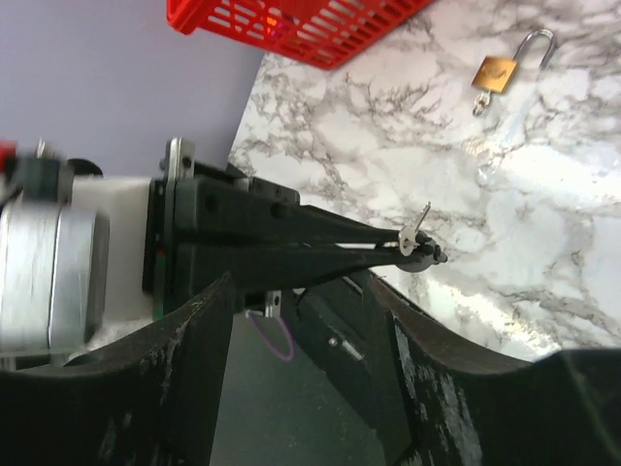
(1) closest to cam between pixel (169, 256) and pixel (500, 316)? Answer in a sentence.
Solution: Pixel (169, 256) is in front.
(2) Depth check: is pixel (123, 54) in front of pixel (235, 193) from the camera's point of view? Return a boolean.
Solution: false
(3) Determine the distance from pixel (457, 224) to pixel (123, 54). (in metres) Answer in a sentence.
Solution: The distance is about 0.587 m.
(4) Distance from pixel (500, 316) to pixel (296, 259) in metres? Tell me briefly.
Solution: Roughly 0.274 m.
(5) Tell me the distance between the camera and pixel (454, 405). (in metres) Tell me briefly.
Solution: Around 0.056 m.
(6) Find the distance between pixel (296, 259) and the camera. (in metres) Tell me briefly.
Solution: About 0.177 m.
